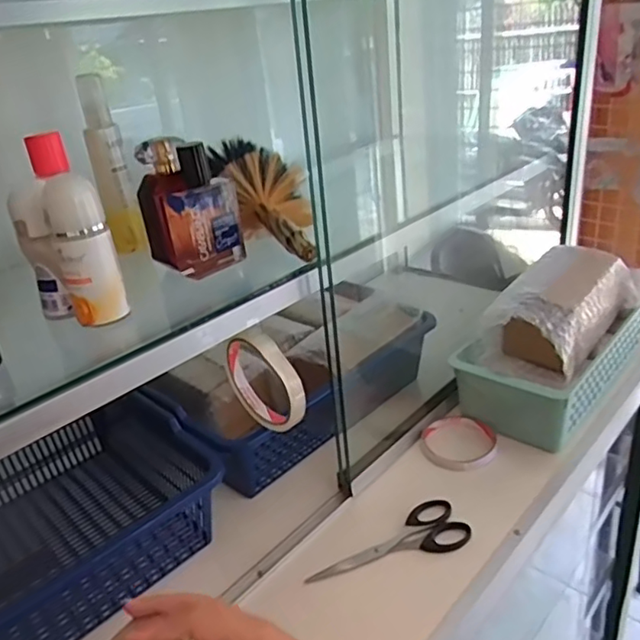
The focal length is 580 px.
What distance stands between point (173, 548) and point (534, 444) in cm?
38.6

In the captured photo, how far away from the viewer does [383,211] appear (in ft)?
3.552

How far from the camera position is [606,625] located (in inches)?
43.92

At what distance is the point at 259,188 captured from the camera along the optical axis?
1.948 ft

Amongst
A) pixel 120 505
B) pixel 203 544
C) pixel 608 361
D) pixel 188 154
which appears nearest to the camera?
pixel 188 154

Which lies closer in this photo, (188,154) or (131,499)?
(188,154)

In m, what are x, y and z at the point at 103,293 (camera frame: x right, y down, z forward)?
(-0.159, -0.019, 0.430)

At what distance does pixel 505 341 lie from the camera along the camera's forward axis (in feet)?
2.251

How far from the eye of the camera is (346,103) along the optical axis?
3.273 feet

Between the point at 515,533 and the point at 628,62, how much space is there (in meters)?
1.028

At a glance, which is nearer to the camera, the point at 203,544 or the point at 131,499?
the point at 203,544

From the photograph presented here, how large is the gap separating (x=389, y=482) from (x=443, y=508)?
0.199 ft

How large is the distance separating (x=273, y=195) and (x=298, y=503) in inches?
12.32

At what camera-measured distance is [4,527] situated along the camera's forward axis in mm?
608

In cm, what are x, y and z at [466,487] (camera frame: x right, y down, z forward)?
(15.0, 17.2, 60.0)

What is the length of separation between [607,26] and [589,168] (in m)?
0.414

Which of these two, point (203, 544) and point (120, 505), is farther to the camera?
point (120, 505)

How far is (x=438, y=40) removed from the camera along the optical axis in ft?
5.177

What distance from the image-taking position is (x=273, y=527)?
0.573 metres

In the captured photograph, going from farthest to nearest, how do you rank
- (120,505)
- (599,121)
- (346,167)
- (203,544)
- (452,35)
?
(452,35)
(599,121)
(346,167)
(120,505)
(203,544)

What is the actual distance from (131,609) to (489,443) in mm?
412

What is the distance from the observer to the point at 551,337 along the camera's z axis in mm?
587

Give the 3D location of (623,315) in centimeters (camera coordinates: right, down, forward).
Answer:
(37.8, -0.6, 72.8)
